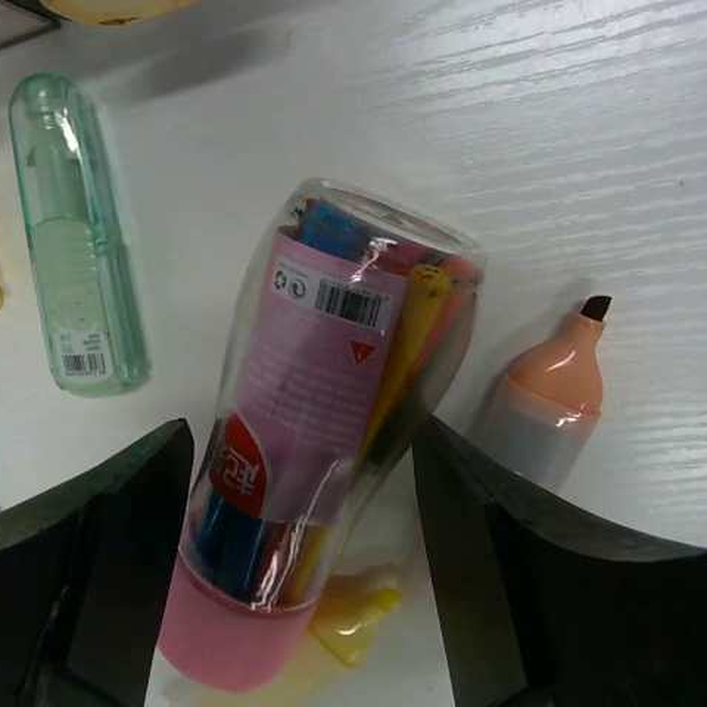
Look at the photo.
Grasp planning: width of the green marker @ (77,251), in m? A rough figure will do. Close to 0.03 m.
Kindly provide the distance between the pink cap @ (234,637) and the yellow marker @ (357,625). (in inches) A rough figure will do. I'd say 2 in.
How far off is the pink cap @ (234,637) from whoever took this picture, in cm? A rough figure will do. Depth: 13 cm.
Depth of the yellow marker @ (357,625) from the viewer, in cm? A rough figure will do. It's about 17 cm away.
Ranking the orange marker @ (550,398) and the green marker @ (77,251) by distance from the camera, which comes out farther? The farther one is the green marker.
